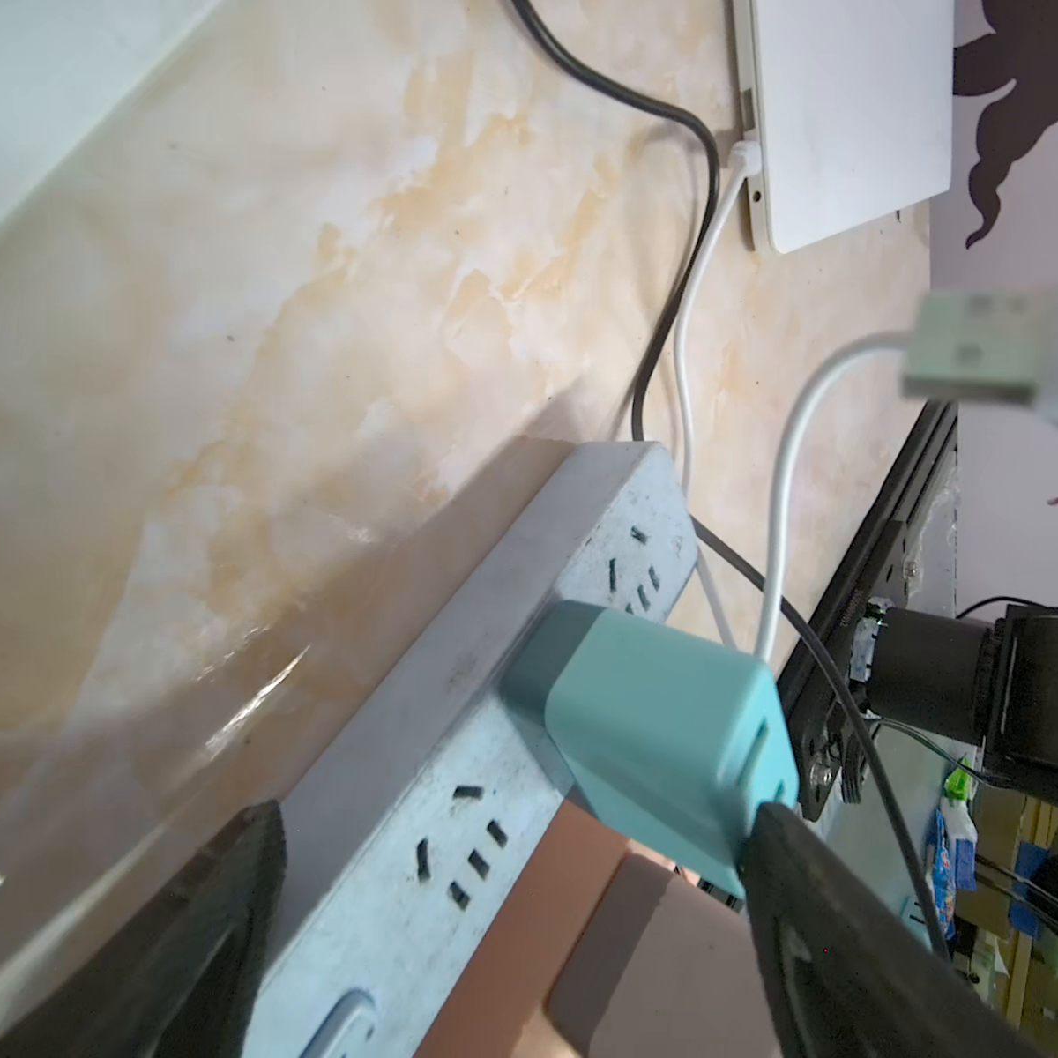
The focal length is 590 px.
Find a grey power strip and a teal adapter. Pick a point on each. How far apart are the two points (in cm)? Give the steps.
Grey power strip: at (456, 733), depth ≈ 11.3 cm
Teal adapter: at (650, 733), depth ≈ 10.1 cm
Offset across the image ≈ 3.4 cm
Depth offset = 11.3 - 10.1 = 1.2 cm
Distance = sqrt(offset across the image^2 + depth offset^2) = sqrt(3.4^2 + 1.2^2) = 3.6 cm
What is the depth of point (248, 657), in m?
0.11
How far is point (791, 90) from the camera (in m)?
0.23
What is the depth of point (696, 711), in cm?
10.1
